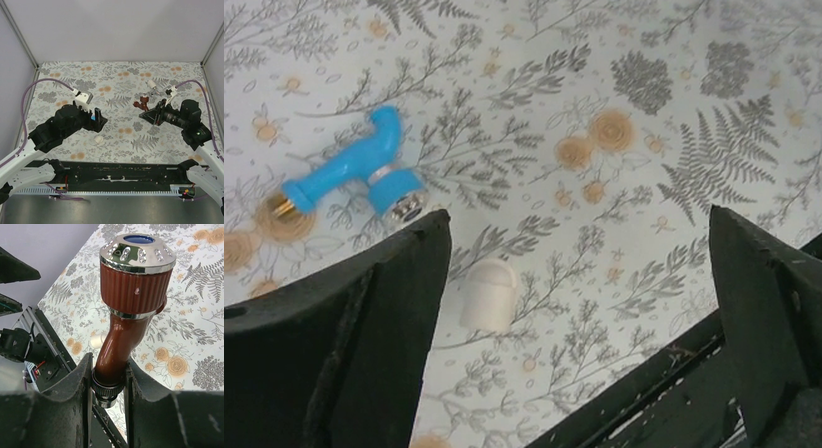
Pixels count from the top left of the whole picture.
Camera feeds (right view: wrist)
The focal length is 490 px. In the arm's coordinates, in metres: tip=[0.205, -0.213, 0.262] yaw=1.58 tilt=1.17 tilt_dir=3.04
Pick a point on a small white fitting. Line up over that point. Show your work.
Small white fitting: pixel (489, 294)
Spot straight below the gripper: (506, 271)
Offset right in the picture ≈ -0.012 m
Offset up in the picture ≈ -0.017 m
Picture right, in the arm's axes = (cos(yaw), sin(yaw)) = (cos(1.58), sin(1.58)) = (-0.009, 1.000)
Picture up, in the arm's axes = (-sin(yaw), cos(yaw)) = (-1.000, -0.009)
Move = offset right × picture right + offset up × picture up = -0.012 × (-0.009, 1.000) + (-0.017) × (-1.000, -0.009) = (0.017, -0.012) m
Target = tip + move = (0.205, -0.213) + (0.017, -0.012) = (0.222, -0.225) m
Length of the move = √(0.017² + (-0.012)²) = 0.021 m
Lined up already (within 0.02 m)? 0.021 ≥ 0.02, so no
